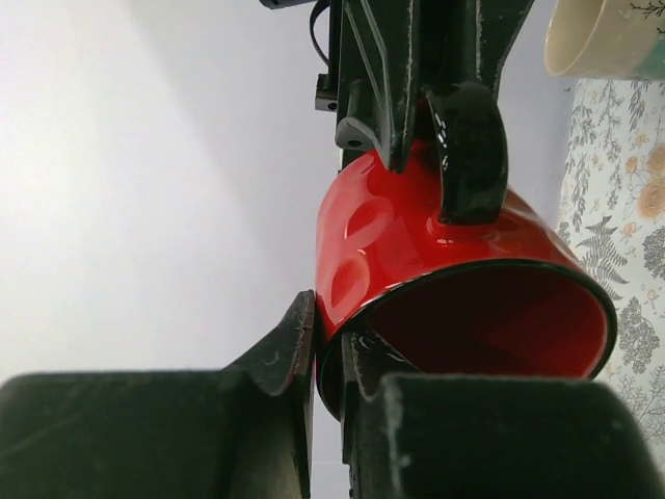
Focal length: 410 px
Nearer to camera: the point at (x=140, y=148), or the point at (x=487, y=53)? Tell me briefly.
Going with the point at (x=487, y=53).

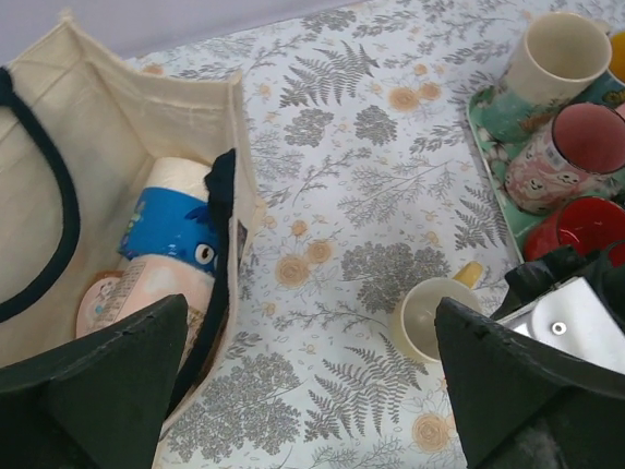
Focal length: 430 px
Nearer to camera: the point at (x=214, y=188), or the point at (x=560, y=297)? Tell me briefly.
Going with the point at (x=560, y=297).

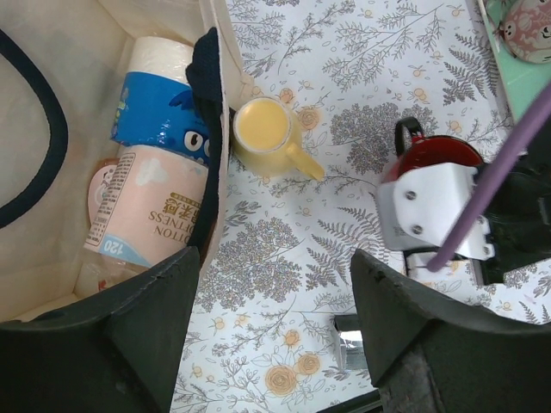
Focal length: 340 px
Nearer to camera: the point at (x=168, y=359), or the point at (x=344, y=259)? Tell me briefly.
Going with the point at (x=168, y=359).

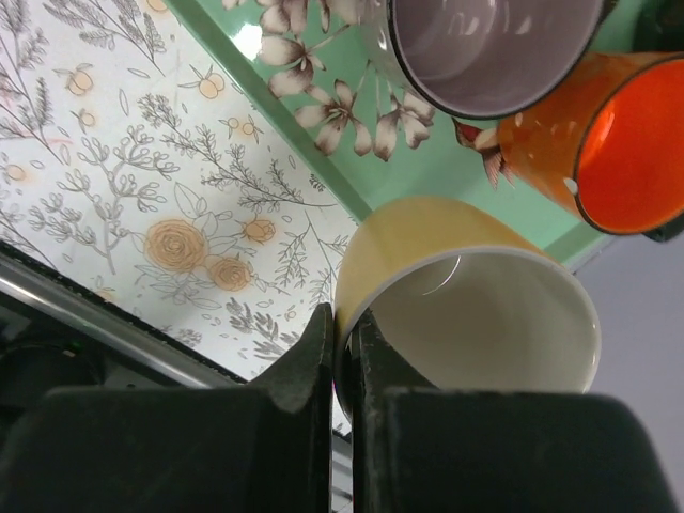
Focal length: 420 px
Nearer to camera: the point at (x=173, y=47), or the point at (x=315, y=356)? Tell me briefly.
Going with the point at (x=315, y=356).

